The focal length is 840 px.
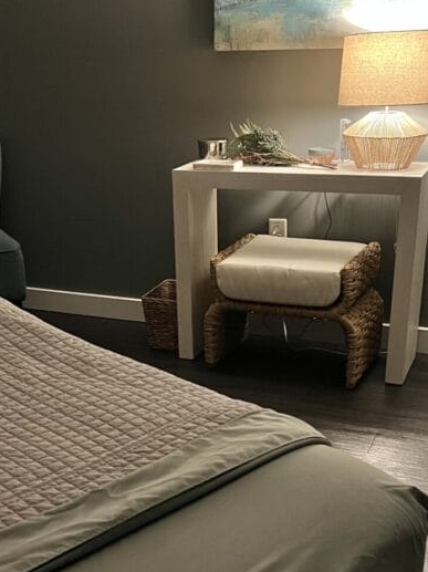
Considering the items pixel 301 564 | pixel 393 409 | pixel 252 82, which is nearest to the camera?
pixel 301 564

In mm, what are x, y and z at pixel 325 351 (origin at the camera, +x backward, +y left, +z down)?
(-3451, -456, 271)

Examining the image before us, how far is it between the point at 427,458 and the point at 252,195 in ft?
4.69

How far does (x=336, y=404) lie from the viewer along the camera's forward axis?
295 cm

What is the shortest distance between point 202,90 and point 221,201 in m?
0.45

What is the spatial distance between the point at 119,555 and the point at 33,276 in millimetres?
3034

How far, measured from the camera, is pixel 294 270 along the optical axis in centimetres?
301

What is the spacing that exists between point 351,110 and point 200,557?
246 cm

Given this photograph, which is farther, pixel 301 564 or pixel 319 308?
pixel 319 308

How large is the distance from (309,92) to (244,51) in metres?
0.30

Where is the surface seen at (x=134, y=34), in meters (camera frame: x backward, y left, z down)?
(-3.59, 0.33, -1.02)

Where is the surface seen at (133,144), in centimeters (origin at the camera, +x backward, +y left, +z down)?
(-370, 35, -60)

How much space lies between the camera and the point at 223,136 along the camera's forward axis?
3.54 m

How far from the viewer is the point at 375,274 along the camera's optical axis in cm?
330

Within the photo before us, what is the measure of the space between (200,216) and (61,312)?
3.47ft

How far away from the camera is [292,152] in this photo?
3.44 m

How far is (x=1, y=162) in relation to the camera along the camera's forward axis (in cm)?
391

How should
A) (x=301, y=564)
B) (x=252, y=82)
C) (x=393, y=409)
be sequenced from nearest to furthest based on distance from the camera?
(x=301, y=564) → (x=393, y=409) → (x=252, y=82)

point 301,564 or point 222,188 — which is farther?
point 222,188

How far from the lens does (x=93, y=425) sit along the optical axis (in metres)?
1.55

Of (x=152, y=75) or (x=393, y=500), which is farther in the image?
(x=152, y=75)

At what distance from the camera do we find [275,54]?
338 centimetres

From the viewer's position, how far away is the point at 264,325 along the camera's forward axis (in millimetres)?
3645
